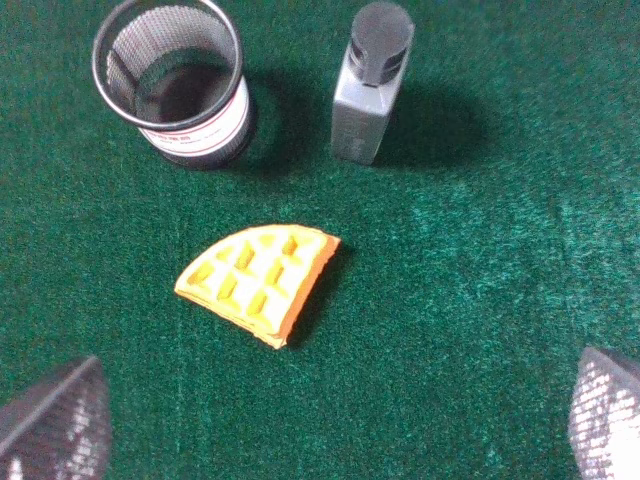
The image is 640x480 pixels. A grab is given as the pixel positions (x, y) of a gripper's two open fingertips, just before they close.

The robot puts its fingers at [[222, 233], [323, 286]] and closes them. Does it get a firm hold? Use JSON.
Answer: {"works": true}

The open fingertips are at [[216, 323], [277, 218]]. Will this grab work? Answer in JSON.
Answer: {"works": true}

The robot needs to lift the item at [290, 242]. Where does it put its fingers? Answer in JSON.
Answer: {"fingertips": [[219, 238], [312, 315]]}

